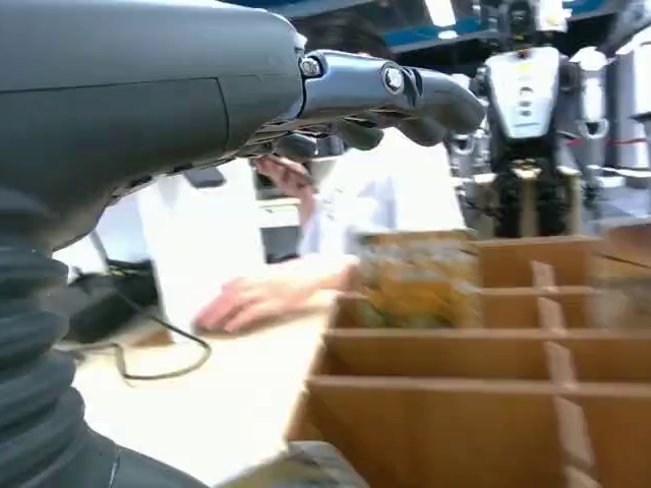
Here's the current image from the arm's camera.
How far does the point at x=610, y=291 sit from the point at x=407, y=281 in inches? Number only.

3.3

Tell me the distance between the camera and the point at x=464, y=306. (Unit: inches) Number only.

7.5

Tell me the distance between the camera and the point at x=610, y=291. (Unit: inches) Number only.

6.3

